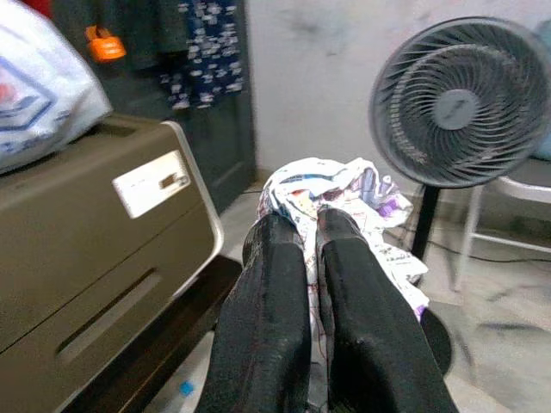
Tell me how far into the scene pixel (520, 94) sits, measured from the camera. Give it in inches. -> I'd estimate 20.3 inches.
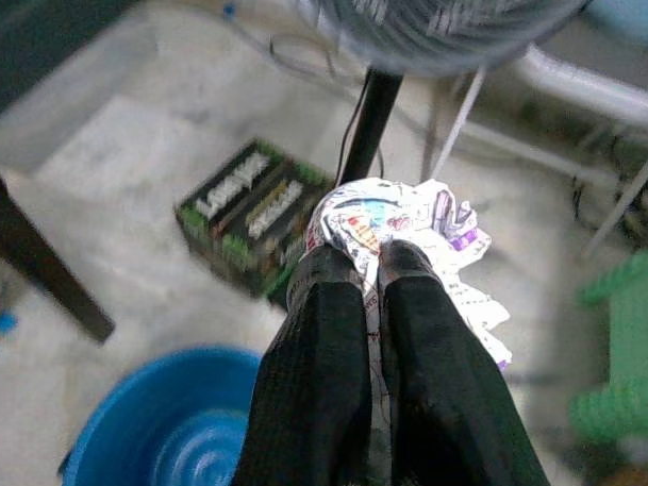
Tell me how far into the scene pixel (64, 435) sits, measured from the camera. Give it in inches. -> I'd estimate 26.8 inches.
